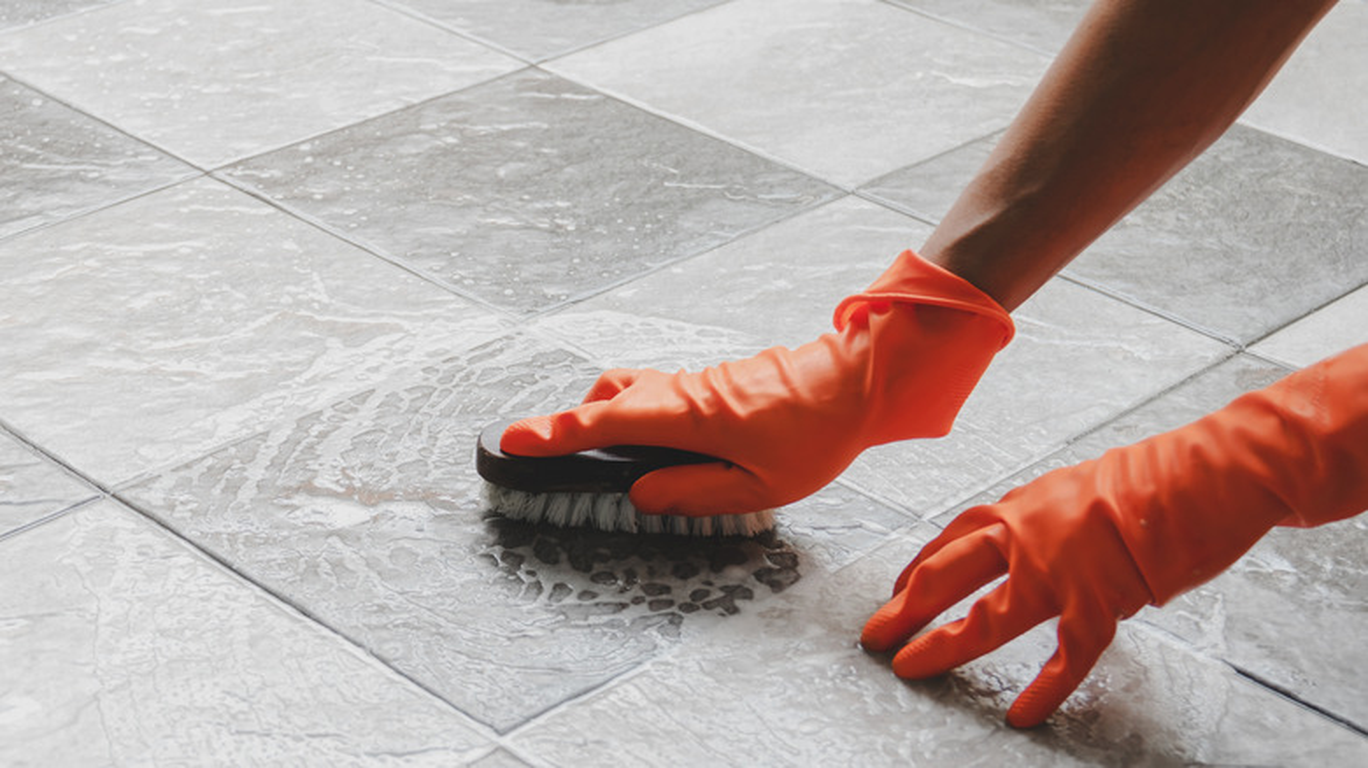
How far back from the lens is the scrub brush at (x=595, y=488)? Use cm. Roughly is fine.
Somewhere near 121 cm.
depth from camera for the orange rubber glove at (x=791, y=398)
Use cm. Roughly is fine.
About 120 cm.
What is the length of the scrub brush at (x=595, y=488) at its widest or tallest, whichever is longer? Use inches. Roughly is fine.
6 in.
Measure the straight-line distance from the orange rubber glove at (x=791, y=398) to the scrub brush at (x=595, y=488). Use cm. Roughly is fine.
They're about 10 cm apart.
